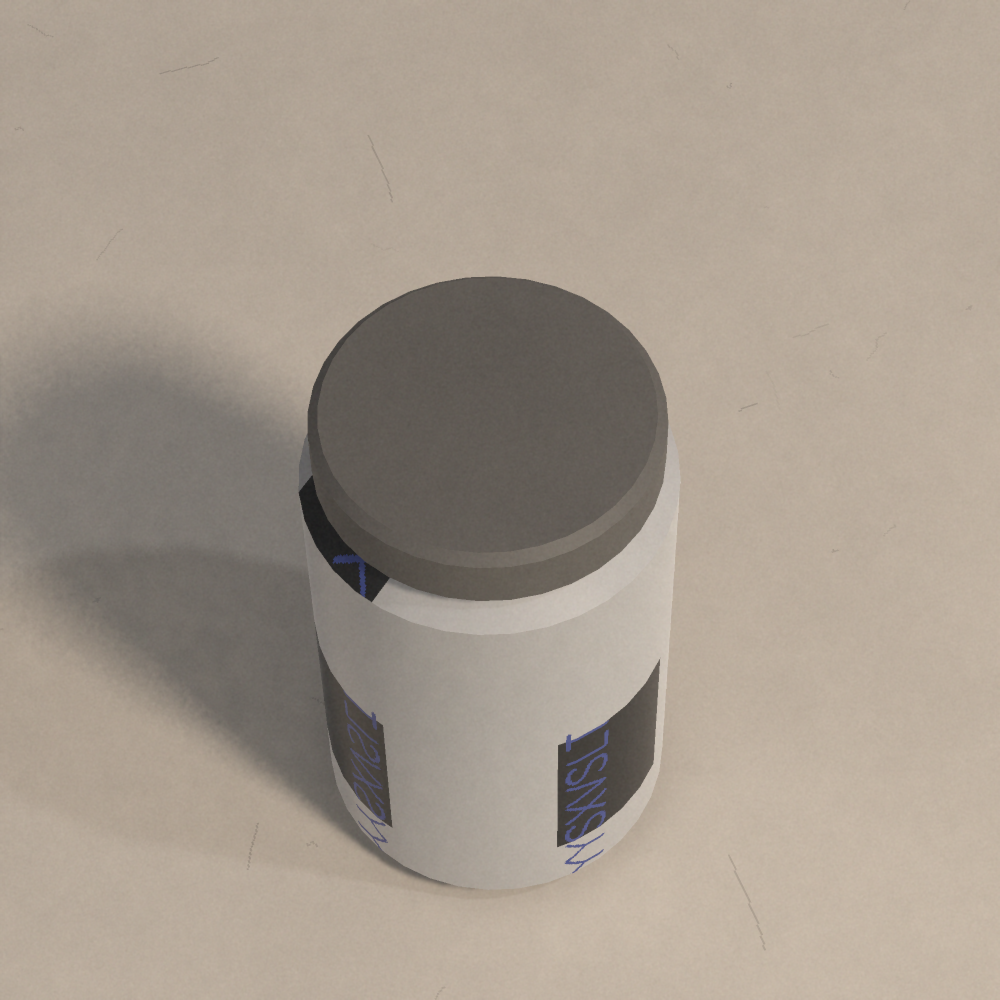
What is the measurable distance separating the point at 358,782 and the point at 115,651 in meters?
0.082

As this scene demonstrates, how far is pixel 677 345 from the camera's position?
707 millimetres

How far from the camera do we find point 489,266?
722mm

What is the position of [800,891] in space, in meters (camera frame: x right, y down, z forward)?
(0.065, 0.085, 0.623)

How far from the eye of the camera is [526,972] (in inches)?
24.12

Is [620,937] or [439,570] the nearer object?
[439,570]

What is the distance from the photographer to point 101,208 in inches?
28.91

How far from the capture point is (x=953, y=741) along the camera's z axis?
0.643 m

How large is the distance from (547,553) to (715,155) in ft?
0.812

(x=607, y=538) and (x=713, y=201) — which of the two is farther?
(x=713, y=201)

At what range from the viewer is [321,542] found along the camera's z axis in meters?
0.543

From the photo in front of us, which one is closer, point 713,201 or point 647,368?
point 647,368

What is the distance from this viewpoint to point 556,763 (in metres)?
0.577

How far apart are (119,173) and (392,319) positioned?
0.213m

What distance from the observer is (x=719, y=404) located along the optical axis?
2.286ft

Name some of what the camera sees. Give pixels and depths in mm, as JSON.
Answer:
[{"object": "jar", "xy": [491, 577], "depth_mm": 522}]

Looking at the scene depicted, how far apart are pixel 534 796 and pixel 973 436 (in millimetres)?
168

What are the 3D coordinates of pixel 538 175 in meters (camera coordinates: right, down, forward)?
(0.010, -0.083, 0.739)
